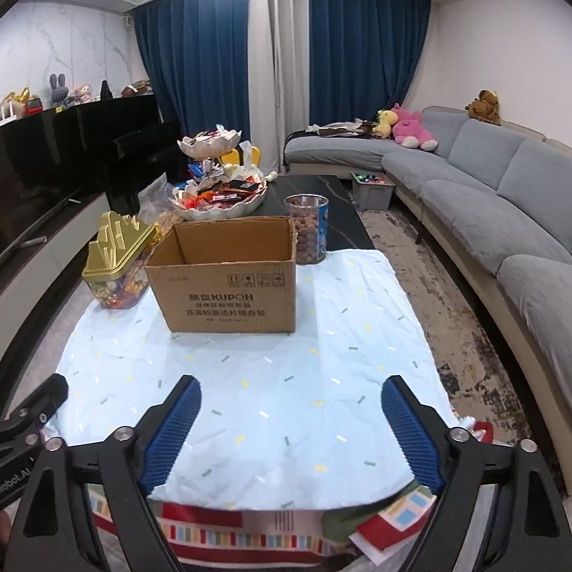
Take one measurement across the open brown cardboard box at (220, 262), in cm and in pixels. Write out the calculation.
True size ≈ 20.7 cm
Opposite edges: (220, 220), (220, 333)
Size in pixels = 333 - 220 = 113 px
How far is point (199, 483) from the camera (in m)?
0.276
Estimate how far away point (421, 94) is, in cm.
203.4
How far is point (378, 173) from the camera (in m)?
1.870
